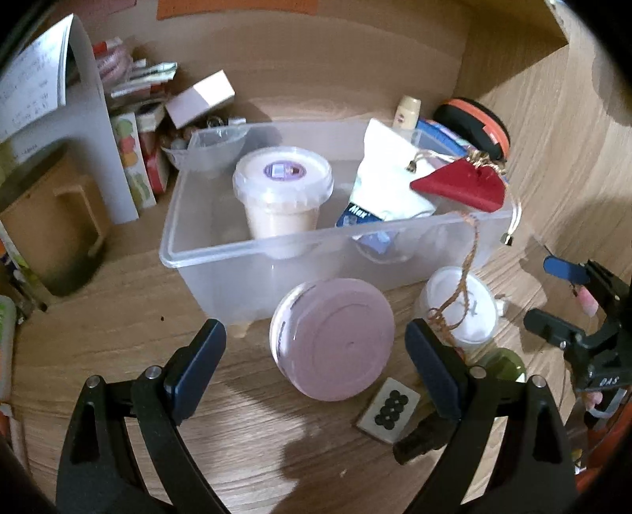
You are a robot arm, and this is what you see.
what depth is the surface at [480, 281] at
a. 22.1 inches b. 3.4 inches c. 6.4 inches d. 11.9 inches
c
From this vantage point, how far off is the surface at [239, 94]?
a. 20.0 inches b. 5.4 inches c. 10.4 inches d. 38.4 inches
c
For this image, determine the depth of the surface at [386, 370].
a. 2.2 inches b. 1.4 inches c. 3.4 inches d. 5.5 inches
d
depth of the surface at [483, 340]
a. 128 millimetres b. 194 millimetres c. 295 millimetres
a
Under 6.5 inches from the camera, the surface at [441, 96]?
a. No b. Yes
a
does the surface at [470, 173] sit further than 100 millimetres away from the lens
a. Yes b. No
a
